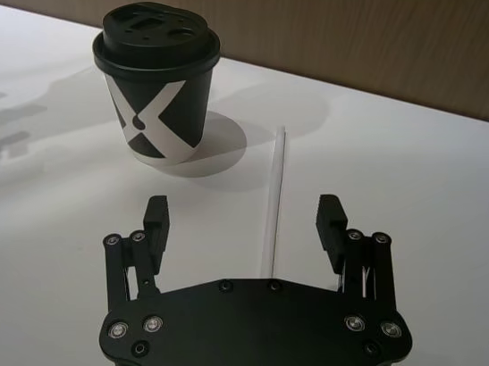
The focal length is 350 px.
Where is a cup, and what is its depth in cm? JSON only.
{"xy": [157, 79], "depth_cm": 22.8}
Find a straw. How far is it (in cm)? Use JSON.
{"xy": [274, 187], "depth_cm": 29.0}
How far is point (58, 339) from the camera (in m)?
0.194
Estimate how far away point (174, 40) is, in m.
0.233
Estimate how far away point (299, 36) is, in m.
0.382
